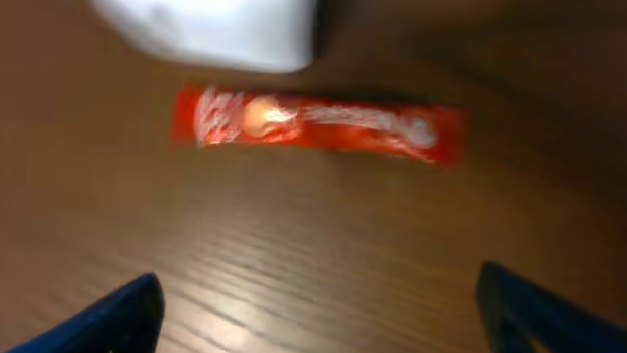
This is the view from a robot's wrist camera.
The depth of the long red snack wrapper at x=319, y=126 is one hundred eighty-six millimetres.
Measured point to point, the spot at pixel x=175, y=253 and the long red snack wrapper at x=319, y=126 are one hundred sixteen millimetres apart.
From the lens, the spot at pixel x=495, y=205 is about one hundred eighty-four millimetres away.
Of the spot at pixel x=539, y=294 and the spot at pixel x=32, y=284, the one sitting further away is the spot at pixel x=32, y=284.
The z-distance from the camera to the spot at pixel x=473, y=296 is one hundred eighty-nine millimetres.
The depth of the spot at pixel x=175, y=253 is one hundred ninety-nine millimetres.
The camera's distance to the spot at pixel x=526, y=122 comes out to one hundred seventy-nine millimetres.
